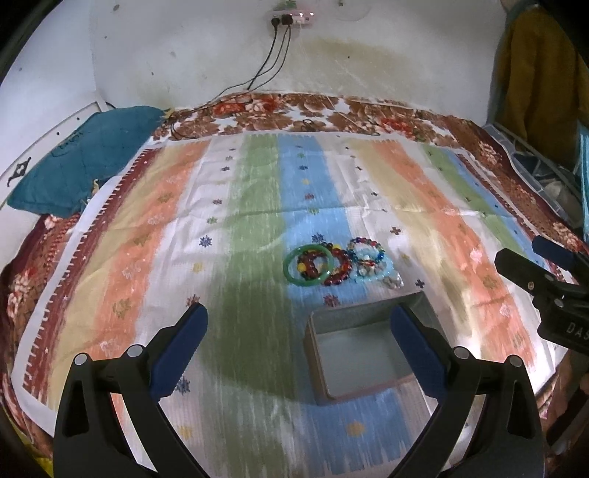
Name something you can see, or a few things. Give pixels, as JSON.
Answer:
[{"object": "teal pillow", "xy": [85, 162]}, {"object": "dark red bead bracelet", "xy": [340, 270]}, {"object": "green bangle", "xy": [308, 265]}, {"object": "multicolour bead bracelet", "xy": [366, 250]}]

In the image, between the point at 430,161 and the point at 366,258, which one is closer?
the point at 366,258

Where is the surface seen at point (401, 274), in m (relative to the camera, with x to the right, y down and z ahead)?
(0.163, 0.050, 0.328)

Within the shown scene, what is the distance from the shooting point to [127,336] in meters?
0.226

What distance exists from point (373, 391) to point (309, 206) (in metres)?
0.339

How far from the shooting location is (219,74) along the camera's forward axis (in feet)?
2.374

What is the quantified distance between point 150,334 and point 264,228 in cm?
25.3

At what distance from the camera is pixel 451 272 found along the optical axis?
334 mm

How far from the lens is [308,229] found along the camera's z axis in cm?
39.1

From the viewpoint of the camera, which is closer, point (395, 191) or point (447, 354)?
point (447, 354)

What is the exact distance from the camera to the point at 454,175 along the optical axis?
0.598 m

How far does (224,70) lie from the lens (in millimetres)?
715

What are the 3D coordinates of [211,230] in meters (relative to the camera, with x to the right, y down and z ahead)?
(-0.154, -0.022, 0.378)

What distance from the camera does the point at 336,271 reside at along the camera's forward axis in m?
0.333

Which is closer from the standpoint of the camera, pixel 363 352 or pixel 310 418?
pixel 310 418

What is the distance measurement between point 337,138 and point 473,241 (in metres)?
0.513

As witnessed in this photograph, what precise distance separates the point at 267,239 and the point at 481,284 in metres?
0.405

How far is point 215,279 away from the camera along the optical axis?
1.006 feet
